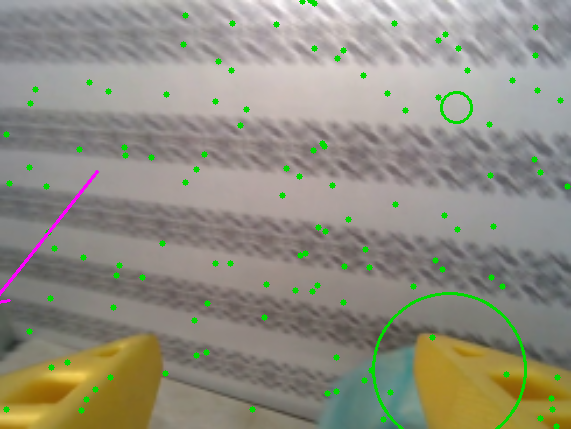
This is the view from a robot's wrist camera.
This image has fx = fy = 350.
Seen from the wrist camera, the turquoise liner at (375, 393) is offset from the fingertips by 3.5 inches right.
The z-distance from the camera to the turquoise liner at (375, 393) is 13.8 inches.
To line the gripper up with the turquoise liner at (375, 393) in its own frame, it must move 9.4 inches down.
